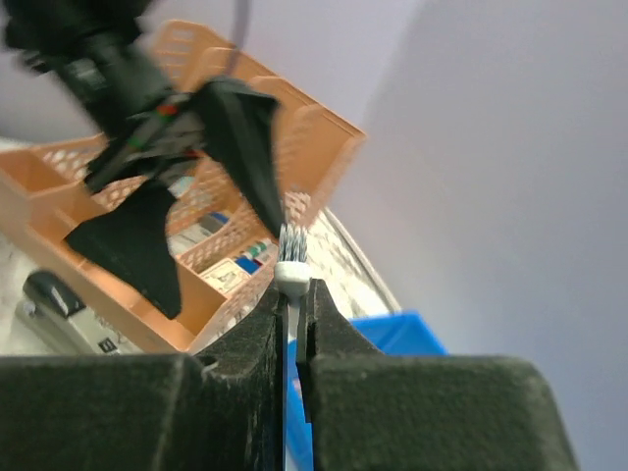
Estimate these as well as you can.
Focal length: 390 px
Straight-line distance, pixel x=416, y=88 to pixel x=329, y=142 in inches?
about 12.7 inches

Which one is farther, camera-wise: pixel x=21, y=242 or pixel x=210, y=131?
pixel x=21, y=242

In this picture, how far from the camera is pixel x=101, y=51 in inches?
about 8.4 inches

Measured from the camera, is pixel x=87, y=245 farther than pixel x=552, y=61?
no

pixel x=416, y=88 or pixel x=329, y=142 nearer to camera
pixel x=329, y=142

what is distance between pixel x=101, y=51 and pixel x=87, y=245
I need it in inches.
about 4.3 inches

